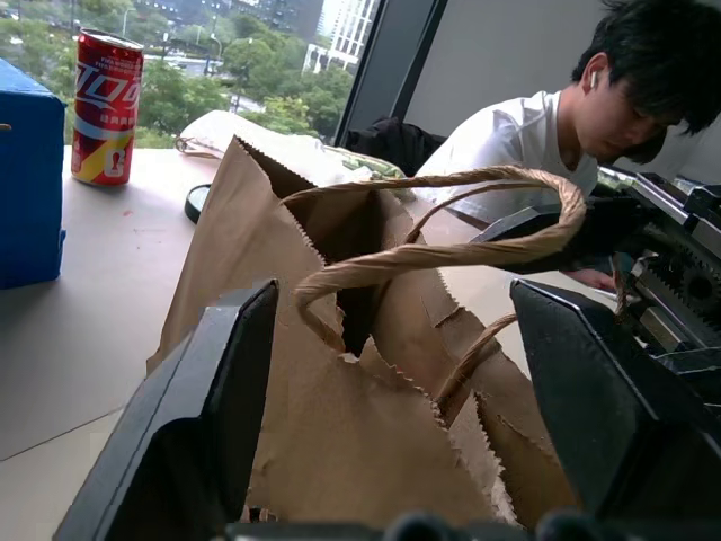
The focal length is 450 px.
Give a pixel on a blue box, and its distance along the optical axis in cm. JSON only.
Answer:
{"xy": [28, 186], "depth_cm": 26.1}

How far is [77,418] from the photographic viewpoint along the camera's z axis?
231mm

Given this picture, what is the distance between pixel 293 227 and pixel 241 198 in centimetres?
4.0

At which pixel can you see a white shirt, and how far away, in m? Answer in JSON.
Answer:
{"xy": [513, 140], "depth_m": 0.883}

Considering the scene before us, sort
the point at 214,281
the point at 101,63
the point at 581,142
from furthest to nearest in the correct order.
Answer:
the point at 581,142, the point at 101,63, the point at 214,281

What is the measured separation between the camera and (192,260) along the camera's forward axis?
20.7cm

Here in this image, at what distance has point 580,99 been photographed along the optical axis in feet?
2.808

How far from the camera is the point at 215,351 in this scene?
0.070m

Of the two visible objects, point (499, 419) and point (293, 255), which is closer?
point (499, 419)

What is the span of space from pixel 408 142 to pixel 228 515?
106.5cm

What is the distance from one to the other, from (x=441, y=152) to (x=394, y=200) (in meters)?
0.782

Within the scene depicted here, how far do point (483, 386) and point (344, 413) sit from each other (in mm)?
43

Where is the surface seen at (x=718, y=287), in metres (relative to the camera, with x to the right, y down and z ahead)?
(0.116, 0.004, 0.142)

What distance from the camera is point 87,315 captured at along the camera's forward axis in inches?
11.58

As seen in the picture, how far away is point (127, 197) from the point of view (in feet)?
1.485

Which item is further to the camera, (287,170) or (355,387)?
(287,170)

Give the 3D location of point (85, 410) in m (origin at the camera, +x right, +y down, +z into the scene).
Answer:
(-0.147, 0.072, 0.236)

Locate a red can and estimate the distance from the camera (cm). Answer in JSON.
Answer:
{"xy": [105, 107], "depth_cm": 41.6}

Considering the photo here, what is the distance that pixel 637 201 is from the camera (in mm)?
170

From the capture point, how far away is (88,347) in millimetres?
271
